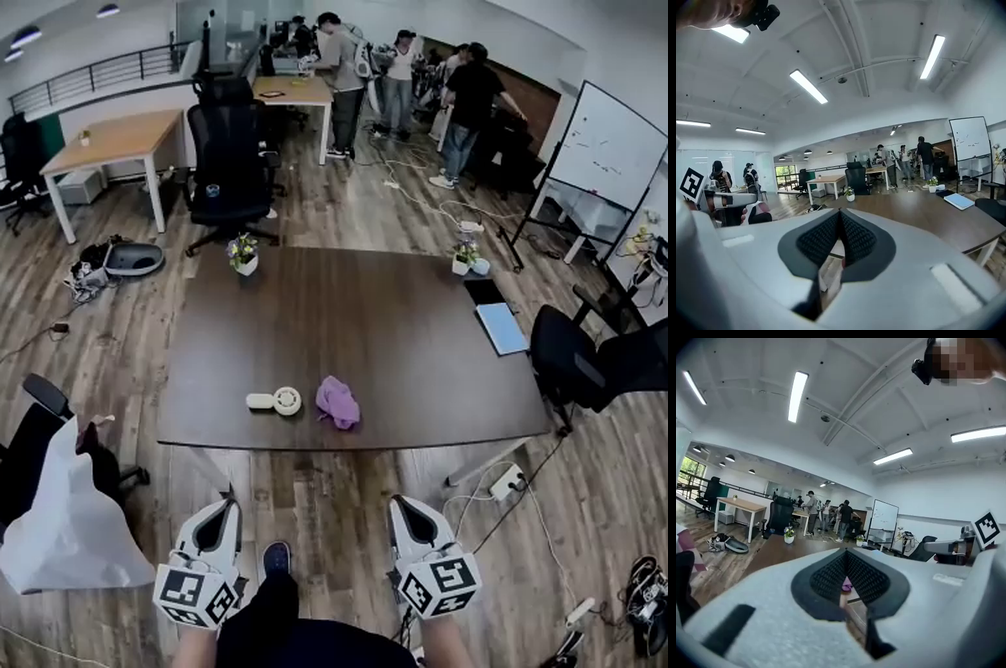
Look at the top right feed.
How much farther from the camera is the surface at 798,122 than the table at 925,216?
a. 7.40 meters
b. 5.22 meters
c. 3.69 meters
c

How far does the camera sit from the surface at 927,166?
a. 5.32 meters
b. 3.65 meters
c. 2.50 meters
c

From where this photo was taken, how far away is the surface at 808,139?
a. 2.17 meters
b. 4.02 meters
b

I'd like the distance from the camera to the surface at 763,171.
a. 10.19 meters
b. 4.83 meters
b

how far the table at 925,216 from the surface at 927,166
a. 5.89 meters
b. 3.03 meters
b

